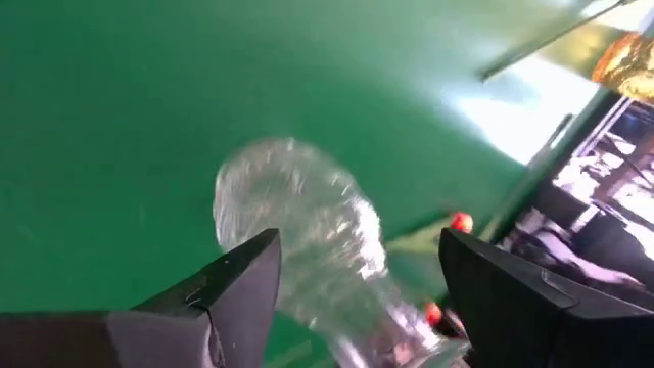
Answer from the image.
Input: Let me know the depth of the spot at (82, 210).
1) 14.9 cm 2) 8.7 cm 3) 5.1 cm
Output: 1)
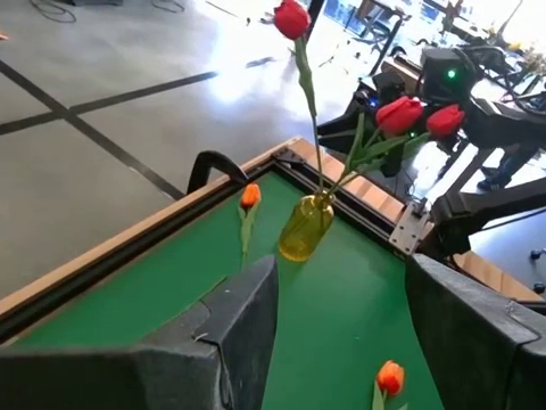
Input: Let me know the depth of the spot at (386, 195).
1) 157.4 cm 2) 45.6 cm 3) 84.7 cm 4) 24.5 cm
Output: 3)
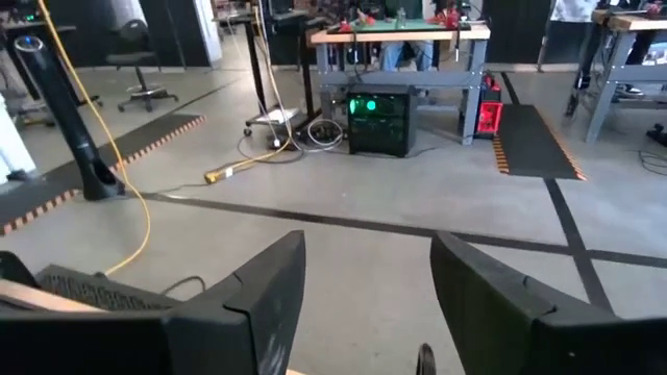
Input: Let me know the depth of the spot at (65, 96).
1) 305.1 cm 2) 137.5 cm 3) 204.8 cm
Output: 3)
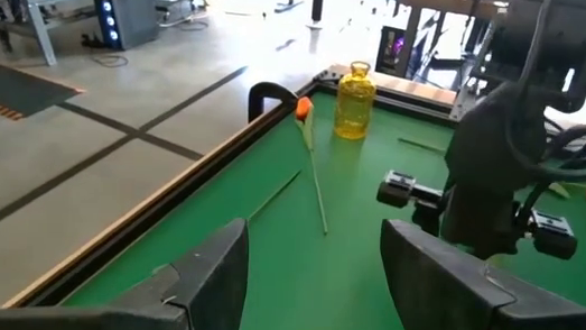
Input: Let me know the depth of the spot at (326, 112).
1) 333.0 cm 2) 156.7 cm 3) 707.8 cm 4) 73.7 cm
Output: 4)
